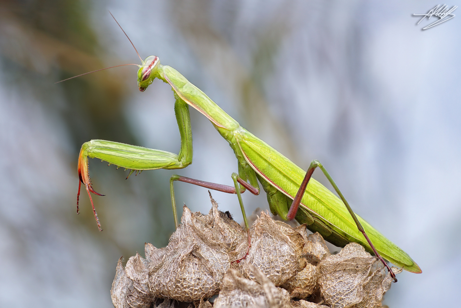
What's the grasp width for the brown dried plant pod near (196, 256)? Give it in cm.
1.3cm.
Depth reading at the brown dried plant pod near (196, 256)?
1: 6.8cm
2: 12.2cm
1
Okay, and how long is the brown dried plant pod near (196, 256)? Give it in cm.
2.0cm.
